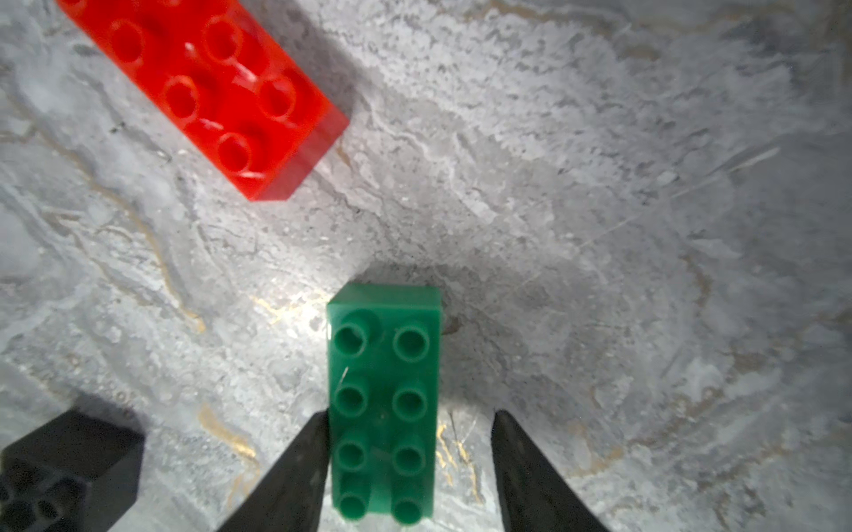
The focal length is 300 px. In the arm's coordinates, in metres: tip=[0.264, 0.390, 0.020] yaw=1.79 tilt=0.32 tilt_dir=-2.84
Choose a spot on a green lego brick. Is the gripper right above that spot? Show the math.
Green lego brick: at (383, 401)
Spot straight below the gripper: (415, 430)
Offset right in the picture ≈ -0.009 m
Offset up in the picture ≈ 0.016 m
Picture right, in the arm's axes = (cos(yaw), sin(yaw)) = (cos(1.79), sin(1.79)) = (-0.217, 0.976)
Picture up, in the arm's axes = (-sin(yaw), cos(yaw)) = (-0.976, -0.217)
Move = offset right · picture right + offset up · picture up = -0.009 · (-0.217, 0.976) + 0.016 · (-0.976, -0.217) = (-0.014, -0.012) m
Target = tip + move = (0.264, 0.390) + (-0.014, -0.012) = (0.250, 0.378) m
Length of the move = √((-0.014)² + (-0.012)²) = 0.018 m
Lined up (within 0.02 m)? 0.018 < 0.02, so yes
